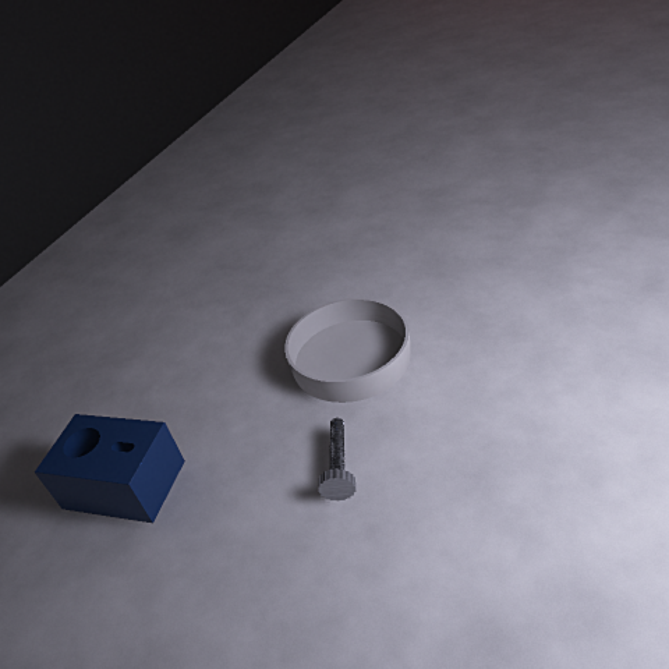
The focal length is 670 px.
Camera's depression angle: 40°
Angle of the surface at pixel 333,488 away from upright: 0°
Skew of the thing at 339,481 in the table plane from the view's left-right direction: 90°
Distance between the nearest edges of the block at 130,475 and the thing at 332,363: 4.8 inches
